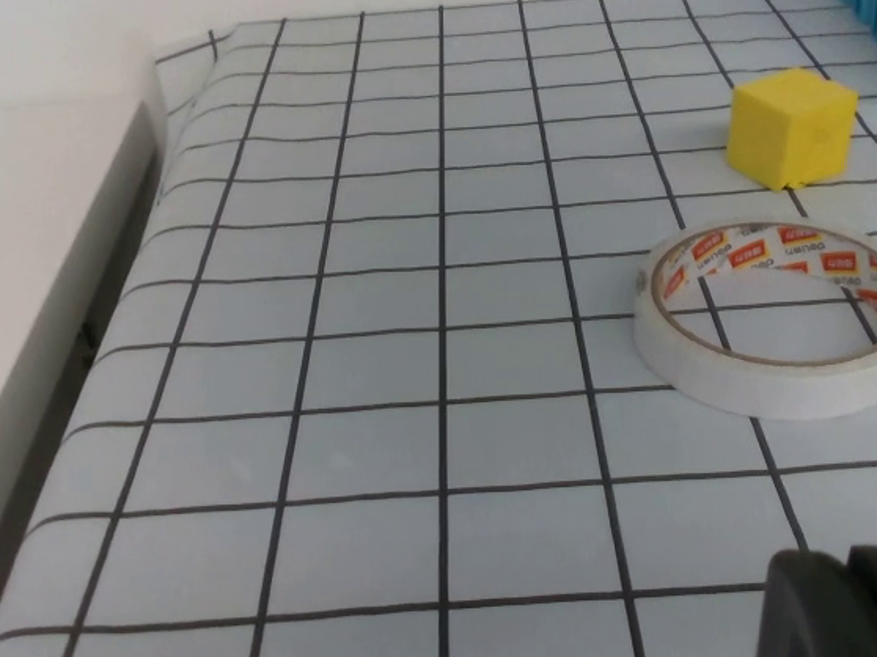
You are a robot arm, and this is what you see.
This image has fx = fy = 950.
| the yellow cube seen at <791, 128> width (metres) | 0.049 |
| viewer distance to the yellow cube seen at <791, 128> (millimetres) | 388 |
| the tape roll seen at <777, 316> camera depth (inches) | 13.5 |
